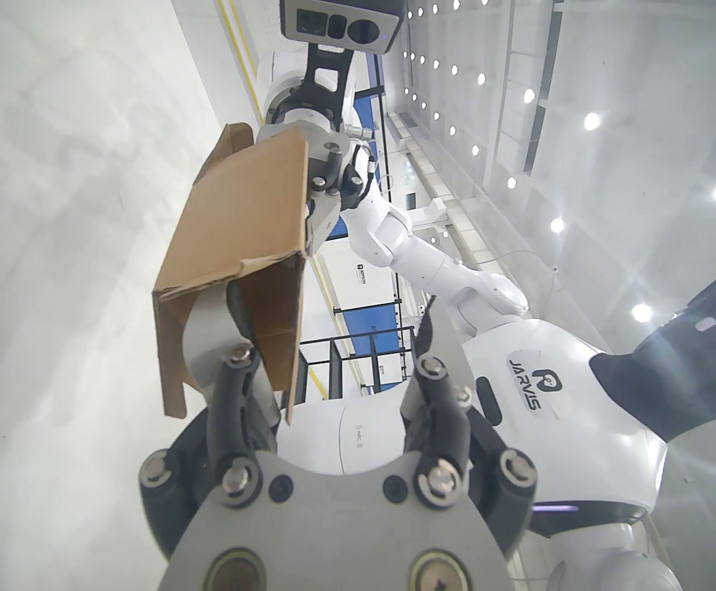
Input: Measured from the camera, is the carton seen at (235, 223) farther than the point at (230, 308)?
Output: yes
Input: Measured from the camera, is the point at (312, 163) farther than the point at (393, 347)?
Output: no
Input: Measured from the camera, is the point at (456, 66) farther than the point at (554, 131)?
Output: yes
